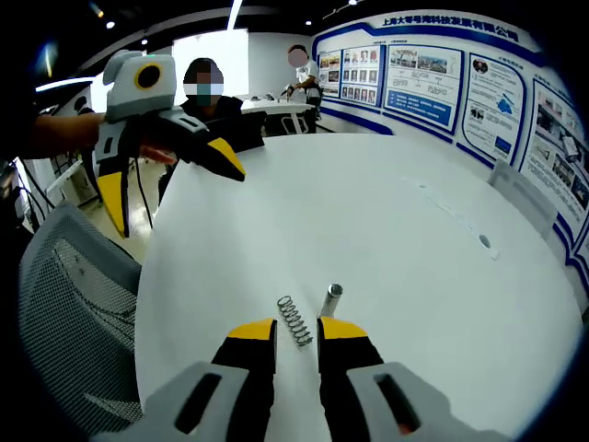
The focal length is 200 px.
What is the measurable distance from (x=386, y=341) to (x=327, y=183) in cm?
31.0

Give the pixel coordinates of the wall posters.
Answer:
[433,91]

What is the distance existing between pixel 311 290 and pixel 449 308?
18.1cm

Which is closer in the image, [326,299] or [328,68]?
[326,299]

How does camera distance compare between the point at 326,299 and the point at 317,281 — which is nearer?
the point at 326,299

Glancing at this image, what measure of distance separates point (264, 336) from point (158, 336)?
159mm

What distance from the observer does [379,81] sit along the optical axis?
81.86 inches

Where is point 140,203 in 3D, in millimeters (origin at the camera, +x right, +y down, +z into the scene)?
(-1865, -283, 1730)

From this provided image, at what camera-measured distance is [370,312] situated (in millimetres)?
181

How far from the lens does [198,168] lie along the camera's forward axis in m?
0.462

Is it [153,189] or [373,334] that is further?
[153,189]

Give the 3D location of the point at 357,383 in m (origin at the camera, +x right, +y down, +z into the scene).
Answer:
(0.019, 0.050, 0.046)

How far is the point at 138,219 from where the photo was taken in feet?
4.975

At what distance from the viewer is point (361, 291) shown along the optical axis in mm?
202

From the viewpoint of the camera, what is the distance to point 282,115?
2.081m

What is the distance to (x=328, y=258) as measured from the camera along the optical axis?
0.239m

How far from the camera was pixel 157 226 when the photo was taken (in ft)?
0.907

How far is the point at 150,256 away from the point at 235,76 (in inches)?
180.35
